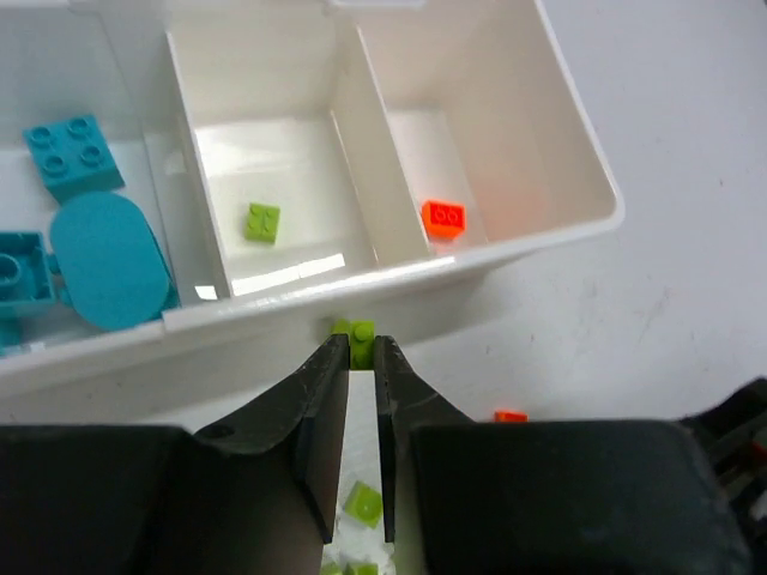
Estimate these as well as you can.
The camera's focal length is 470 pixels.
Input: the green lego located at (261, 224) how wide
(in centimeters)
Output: 1.5cm.
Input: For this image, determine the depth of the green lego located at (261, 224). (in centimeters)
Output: 24.0cm.
